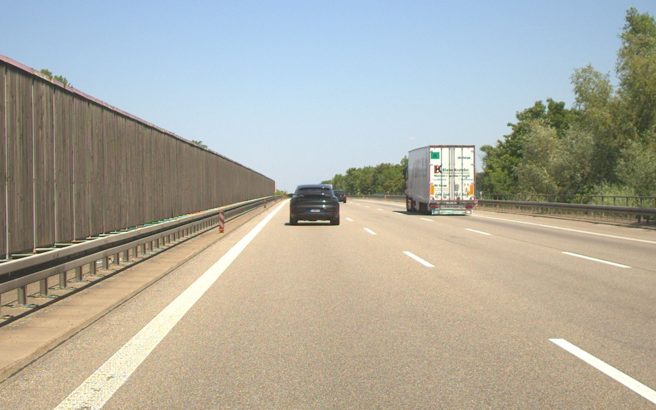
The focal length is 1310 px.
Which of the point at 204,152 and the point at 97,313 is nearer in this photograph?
the point at 97,313

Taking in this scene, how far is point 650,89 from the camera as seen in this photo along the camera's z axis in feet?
232

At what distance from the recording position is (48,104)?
22006 millimetres

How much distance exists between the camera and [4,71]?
18.7 meters

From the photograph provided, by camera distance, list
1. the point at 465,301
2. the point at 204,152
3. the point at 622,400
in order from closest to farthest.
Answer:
the point at 622,400, the point at 465,301, the point at 204,152

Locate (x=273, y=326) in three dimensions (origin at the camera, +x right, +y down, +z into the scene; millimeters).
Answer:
(-603, 1338, 14558)

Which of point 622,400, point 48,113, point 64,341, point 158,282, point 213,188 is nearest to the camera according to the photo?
point 622,400

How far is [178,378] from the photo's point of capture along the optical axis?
34.5ft

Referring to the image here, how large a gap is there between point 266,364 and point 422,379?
1.48 metres

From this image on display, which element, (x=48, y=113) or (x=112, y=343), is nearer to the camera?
(x=112, y=343)

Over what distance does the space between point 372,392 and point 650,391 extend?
216 centimetres

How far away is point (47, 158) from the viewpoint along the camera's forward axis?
21.9 m

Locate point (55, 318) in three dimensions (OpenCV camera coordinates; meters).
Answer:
(-2.98, 1.24, 14.37)

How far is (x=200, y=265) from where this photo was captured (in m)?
26.0

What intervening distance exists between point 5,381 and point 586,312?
8891 millimetres

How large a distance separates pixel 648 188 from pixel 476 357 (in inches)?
2239

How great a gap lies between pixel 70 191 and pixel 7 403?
15.1 metres

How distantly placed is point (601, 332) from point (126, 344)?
519cm

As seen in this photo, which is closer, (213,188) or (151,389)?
(151,389)

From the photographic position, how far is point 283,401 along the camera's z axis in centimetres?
952

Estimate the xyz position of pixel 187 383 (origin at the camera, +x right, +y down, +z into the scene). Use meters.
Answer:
(-1.10, 1.39, 10.27)

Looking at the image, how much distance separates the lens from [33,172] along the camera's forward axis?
20.8 meters

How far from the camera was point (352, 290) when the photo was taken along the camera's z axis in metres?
19.7
